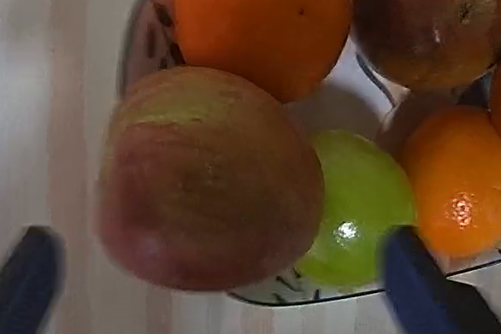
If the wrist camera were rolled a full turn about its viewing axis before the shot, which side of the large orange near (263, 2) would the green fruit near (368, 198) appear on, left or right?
right

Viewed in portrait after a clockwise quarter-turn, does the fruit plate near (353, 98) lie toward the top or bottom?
bottom

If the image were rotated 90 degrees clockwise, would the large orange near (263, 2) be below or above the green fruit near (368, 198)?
above

